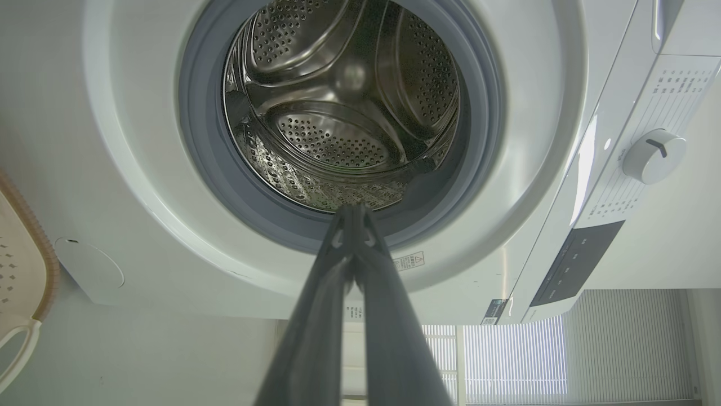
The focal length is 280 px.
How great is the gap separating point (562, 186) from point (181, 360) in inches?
38.43

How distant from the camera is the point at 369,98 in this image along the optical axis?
0.642 meters

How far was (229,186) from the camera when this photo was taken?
13.63 inches

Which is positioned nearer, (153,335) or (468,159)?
(468,159)

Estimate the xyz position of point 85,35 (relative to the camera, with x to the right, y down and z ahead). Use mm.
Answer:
(-251, -148, 241)

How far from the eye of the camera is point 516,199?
0.328 meters

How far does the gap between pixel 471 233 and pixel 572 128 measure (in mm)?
163

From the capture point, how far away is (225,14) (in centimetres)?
24.6

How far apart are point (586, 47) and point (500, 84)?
0.072 m

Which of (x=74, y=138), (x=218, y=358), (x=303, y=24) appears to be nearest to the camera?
(x=74, y=138)

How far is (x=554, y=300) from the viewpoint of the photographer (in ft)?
1.376

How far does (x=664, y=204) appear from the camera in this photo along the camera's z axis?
1.106 feet

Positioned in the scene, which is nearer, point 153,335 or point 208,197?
point 208,197

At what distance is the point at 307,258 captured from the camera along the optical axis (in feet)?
1.332

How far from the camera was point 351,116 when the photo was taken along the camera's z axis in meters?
0.667

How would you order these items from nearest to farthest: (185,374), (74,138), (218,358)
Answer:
(74,138), (185,374), (218,358)

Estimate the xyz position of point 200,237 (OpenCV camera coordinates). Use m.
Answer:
(-0.222, 0.058, 0.388)

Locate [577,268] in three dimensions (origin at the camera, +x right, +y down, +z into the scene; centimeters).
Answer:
(30.9, 10.3, 38.3)

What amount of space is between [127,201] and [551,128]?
1.631 ft

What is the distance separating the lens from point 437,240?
0.374 metres

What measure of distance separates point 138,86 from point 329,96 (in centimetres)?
41.0

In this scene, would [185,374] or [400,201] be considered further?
[185,374]

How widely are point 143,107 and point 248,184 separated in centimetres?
14.5
